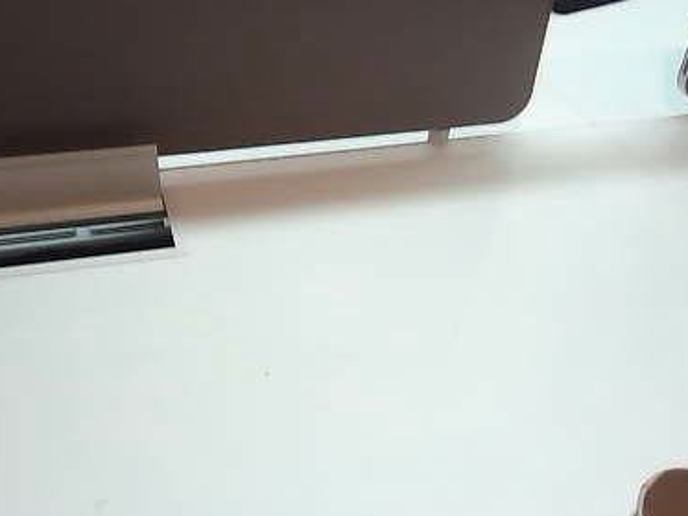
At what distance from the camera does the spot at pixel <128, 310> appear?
688mm
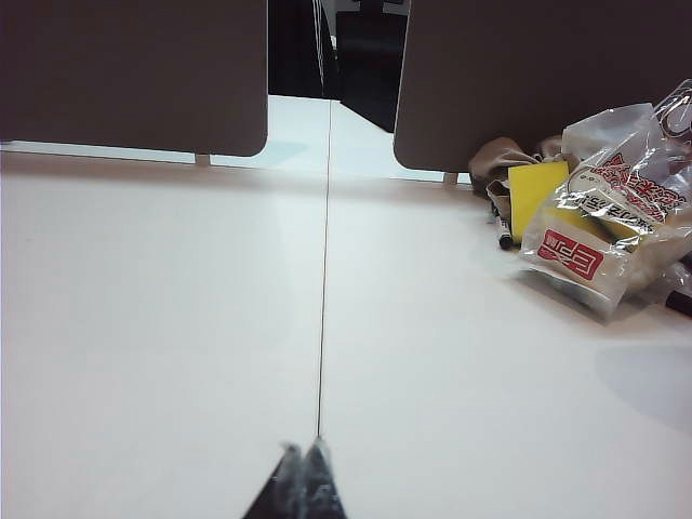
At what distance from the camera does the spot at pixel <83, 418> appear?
306mm
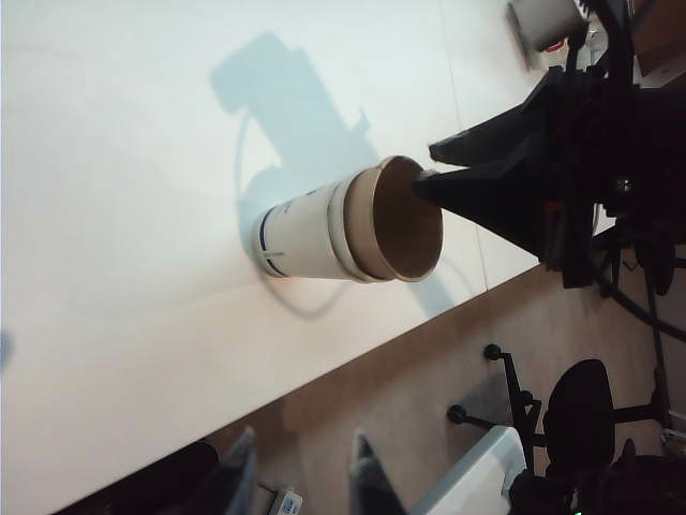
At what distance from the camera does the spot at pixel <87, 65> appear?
274mm
